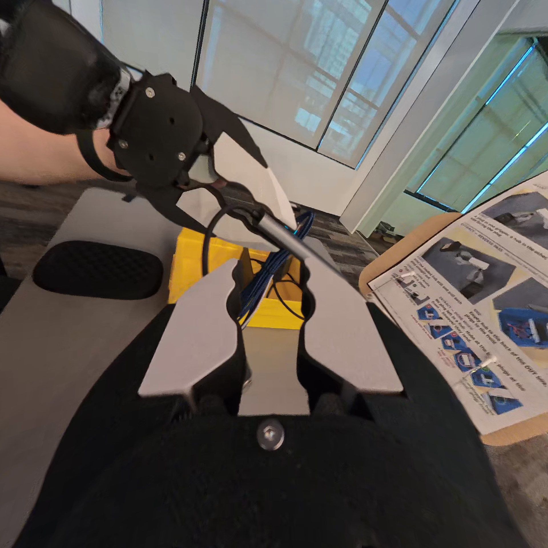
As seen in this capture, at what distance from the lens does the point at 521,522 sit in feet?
3.85

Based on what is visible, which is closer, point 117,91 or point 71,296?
point 117,91

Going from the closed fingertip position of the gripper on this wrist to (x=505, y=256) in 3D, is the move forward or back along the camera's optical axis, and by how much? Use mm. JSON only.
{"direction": "forward", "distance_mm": 217}

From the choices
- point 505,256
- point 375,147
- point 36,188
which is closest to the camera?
point 505,256

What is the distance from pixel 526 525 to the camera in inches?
46.18

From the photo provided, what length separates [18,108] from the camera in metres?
0.09

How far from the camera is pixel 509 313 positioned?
335 mm

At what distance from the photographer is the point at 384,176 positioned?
10.141 ft

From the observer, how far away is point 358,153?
10.360 ft

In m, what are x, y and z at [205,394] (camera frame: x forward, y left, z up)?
(0.065, 0.020, -0.034)

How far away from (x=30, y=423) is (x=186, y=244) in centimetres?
36.0

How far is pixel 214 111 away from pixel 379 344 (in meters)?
0.18

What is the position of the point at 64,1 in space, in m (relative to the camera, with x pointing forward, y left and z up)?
(1.626, 1.484, 1.926)

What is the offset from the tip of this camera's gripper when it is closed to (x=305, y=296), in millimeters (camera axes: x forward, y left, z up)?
(-45, -15, -16)

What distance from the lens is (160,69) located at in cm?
209.1

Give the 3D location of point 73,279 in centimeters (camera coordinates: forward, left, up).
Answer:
(37.7, 33.0, -0.9)

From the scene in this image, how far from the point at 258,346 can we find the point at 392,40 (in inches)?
138.18

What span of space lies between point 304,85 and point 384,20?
935mm

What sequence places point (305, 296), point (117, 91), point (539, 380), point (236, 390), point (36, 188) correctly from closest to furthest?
point (236, 390) < point (305, 296) < point (117, 91) < point (539, 380) < point (36, 188)

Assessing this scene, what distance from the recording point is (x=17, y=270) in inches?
42.88

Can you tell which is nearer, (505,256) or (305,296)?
(305,296)

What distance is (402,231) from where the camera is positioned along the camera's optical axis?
4.40 meters

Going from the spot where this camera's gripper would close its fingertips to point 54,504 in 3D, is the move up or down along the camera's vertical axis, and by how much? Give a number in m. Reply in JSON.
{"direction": "down", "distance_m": 0.050}

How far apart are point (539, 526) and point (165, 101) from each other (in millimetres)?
2294

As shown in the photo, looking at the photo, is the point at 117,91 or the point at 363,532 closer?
the point at 363,532

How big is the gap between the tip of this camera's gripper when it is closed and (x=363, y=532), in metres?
0.12

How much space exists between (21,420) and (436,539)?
1.278 ft
